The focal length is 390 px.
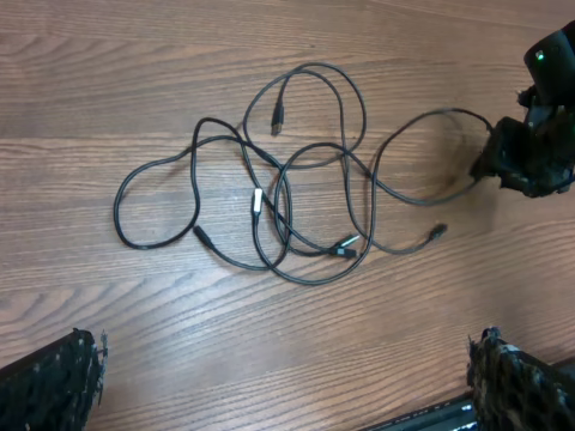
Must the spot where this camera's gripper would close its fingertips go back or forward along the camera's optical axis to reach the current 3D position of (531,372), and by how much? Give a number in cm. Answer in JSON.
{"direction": "back", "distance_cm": 2.0}

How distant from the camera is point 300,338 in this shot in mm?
443

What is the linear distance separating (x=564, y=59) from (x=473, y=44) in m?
0.321

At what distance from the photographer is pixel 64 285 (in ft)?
1.249

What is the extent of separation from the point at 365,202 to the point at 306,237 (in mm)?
100

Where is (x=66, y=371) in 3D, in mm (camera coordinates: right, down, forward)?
(-47, 33, 83)

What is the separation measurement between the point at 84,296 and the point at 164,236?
0.097 metres

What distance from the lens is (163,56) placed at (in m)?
0.473

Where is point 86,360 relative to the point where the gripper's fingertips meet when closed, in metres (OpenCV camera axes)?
(-0.047, 0.000, -0.004)

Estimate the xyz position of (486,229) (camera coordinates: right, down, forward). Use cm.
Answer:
(29.5, 2.1, 57.1)

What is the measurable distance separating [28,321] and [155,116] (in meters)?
0.248

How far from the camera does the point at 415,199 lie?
1.779 ft

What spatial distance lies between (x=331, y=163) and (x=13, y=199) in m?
0.356

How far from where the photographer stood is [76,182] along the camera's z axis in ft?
1.336

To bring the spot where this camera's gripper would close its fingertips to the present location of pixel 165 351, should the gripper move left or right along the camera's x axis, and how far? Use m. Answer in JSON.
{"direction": "left", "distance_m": 0.123}

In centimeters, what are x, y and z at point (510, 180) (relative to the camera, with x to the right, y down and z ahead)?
(28.1, -4.4, 48.4)

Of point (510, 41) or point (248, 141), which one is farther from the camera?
point (510, 41)

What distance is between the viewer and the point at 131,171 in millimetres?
428

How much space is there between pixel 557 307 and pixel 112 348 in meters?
0.613

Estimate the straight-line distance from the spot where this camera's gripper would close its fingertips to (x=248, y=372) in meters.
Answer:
0.350

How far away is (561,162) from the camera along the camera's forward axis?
418 millimetres

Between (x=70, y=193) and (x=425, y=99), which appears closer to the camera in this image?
(x=70, y=193)

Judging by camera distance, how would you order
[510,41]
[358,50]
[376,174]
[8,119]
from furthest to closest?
[510,41] > [358,50] > [376,174] > [8,119]

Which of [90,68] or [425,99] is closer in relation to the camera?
[90,68]

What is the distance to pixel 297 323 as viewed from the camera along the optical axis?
1.463ft

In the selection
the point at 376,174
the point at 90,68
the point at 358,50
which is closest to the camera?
the point at 90,68

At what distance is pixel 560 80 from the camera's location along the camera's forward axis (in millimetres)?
383
